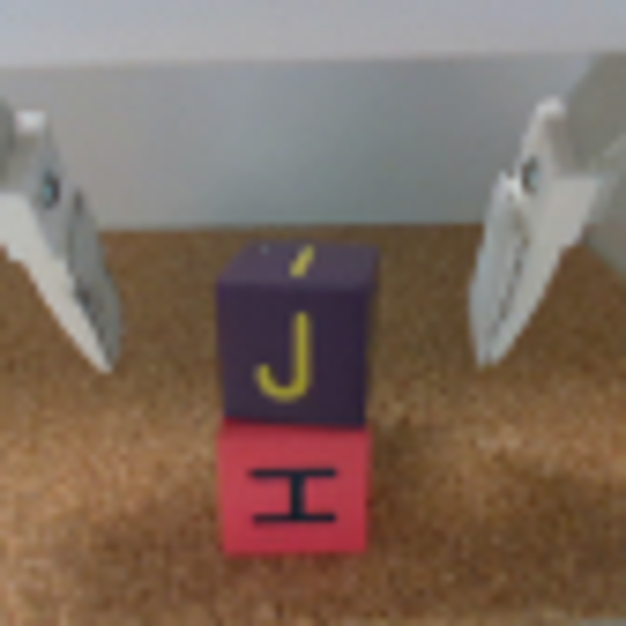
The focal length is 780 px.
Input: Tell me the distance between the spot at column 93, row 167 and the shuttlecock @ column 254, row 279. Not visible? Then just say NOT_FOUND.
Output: NOT_FOUND
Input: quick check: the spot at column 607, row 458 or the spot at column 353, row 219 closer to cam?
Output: The spot at column 607, row 458
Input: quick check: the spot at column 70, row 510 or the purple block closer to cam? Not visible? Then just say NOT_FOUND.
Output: The purple block
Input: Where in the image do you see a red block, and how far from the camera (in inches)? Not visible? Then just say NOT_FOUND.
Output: column 294, row 495, 7 inches
